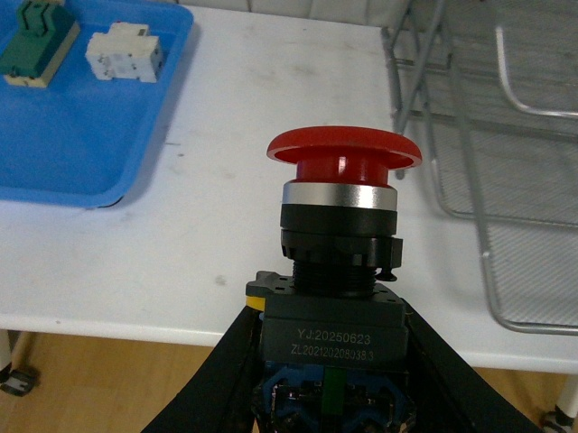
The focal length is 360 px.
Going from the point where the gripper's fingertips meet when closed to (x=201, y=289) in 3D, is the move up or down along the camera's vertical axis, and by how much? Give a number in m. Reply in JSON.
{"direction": "down", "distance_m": 0.039}

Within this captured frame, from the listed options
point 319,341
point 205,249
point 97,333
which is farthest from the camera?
point 205,249

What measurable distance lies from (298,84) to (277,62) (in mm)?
52

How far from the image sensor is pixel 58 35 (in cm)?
45.6

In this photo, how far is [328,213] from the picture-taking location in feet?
0.255

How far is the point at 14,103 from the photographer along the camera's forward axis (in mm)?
430

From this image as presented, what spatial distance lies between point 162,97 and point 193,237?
185 millimetres

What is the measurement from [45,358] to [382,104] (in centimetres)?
106.0

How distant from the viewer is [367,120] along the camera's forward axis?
448mm

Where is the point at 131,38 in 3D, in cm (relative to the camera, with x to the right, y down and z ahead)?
(-19.6, -22.9, 44.6)

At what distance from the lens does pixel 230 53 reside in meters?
0.506

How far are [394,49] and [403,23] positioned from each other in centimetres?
3.5

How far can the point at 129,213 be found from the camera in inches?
14.11

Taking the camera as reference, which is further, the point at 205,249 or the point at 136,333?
the point at 205,249

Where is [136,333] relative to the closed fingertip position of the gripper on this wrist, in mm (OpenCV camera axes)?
(-136, 72, 197)

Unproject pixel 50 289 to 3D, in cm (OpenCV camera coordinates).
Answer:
(-20.8, 5.9, 31.2)

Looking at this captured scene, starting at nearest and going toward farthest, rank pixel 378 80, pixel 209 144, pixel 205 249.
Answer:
pixel 205 249 < pixel 209 144 < pixel 378 80

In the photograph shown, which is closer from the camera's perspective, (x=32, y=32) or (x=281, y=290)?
(x=281, y=290)

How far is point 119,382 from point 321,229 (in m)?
1.062

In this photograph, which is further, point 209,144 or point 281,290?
point 209,144

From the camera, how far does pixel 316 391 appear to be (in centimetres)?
7.6

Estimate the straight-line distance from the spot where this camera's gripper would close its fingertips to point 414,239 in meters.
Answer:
0.291

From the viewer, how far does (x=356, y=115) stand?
453 millimetres

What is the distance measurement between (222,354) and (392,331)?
35 millimetres

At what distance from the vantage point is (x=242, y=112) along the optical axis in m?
0.447

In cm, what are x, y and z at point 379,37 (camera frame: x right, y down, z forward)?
(13.8, -28.1, 54.4)

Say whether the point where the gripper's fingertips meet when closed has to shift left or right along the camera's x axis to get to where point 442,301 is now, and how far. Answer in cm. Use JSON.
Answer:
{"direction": "right", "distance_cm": 13.4}
